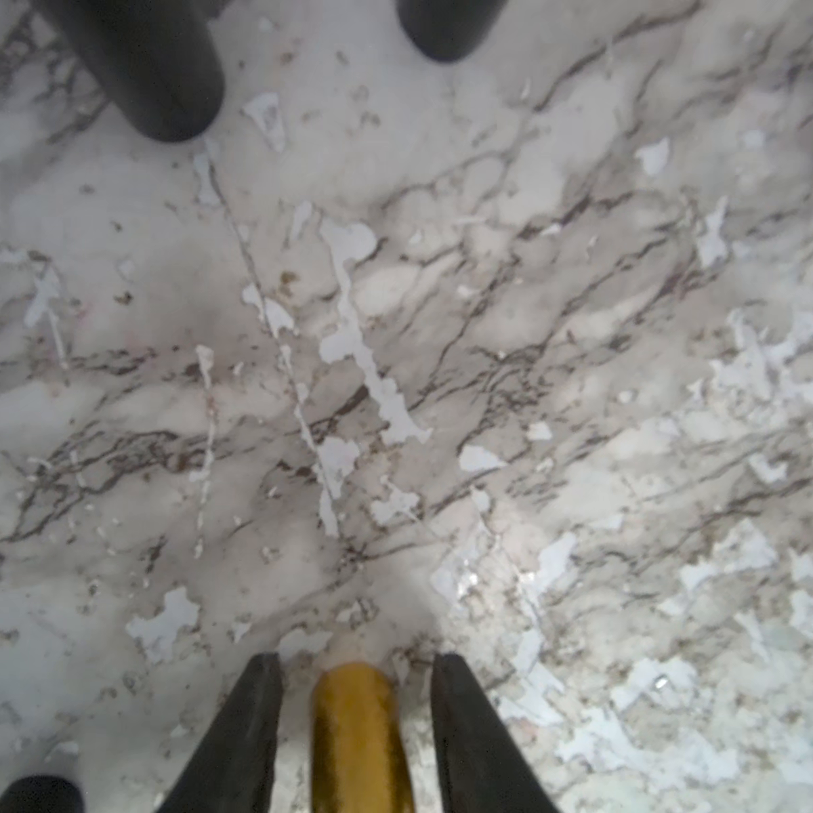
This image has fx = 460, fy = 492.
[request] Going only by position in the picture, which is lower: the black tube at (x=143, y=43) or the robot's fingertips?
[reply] the robot's fingertips
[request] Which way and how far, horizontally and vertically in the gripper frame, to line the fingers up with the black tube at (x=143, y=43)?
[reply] 2.8cm to the left and 10.2cm up
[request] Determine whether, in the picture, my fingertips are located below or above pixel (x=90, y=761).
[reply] above
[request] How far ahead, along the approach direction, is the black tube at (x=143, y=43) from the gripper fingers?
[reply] 1.3cm
